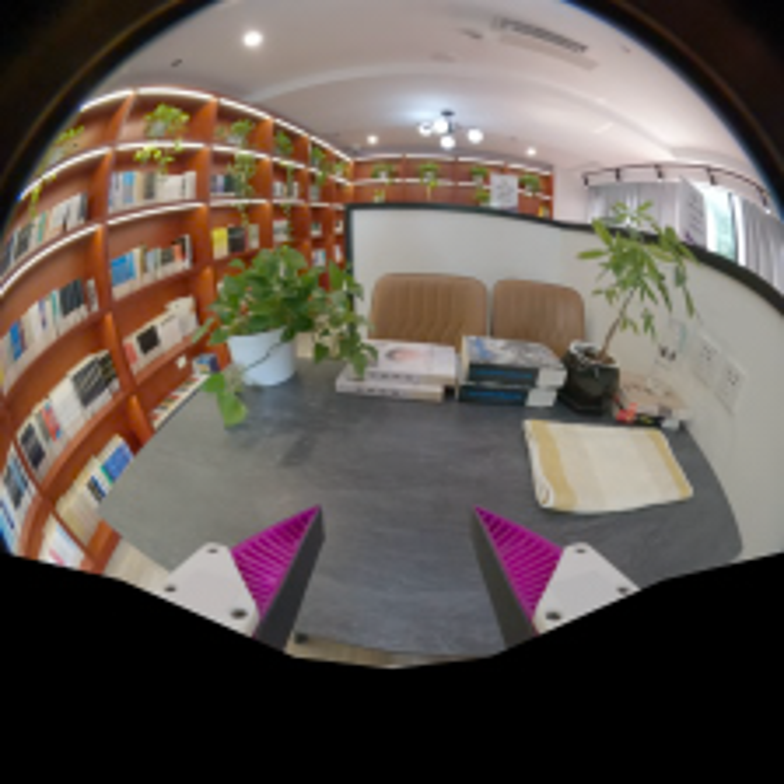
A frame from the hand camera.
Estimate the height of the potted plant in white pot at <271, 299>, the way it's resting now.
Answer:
26.9 cm
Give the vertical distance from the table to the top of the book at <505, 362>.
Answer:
8.7 cm
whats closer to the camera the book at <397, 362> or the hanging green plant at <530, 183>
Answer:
The book
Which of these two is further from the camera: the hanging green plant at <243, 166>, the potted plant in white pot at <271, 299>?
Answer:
The hanging green plant
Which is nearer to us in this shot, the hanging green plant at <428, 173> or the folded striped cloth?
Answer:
The folded striped cloth
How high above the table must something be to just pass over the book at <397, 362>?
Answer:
5.1 cm
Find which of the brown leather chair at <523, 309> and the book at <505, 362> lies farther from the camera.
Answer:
The brown leather chair
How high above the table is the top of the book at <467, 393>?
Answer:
3.1 cm
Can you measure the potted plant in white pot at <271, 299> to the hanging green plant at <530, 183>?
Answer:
478.5 cm
